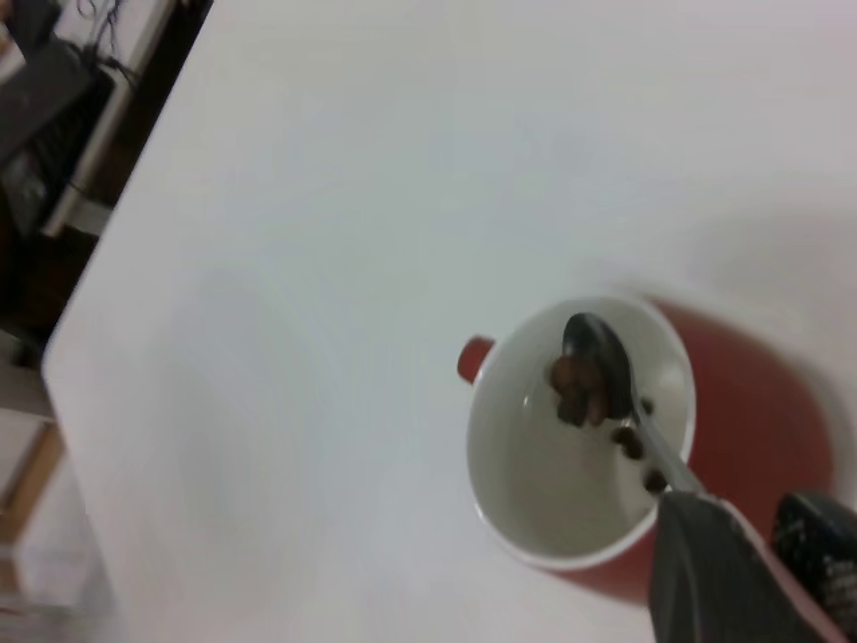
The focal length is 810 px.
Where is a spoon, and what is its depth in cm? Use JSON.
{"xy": [587, 335], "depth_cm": 23.2}
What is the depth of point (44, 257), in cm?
138.0
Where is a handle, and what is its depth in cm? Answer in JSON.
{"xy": [474, 344], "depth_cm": 37.7}
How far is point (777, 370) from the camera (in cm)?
27.4
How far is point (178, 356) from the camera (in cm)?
60.0
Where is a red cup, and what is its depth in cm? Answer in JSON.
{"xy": [599, 503], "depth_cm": 24.0}
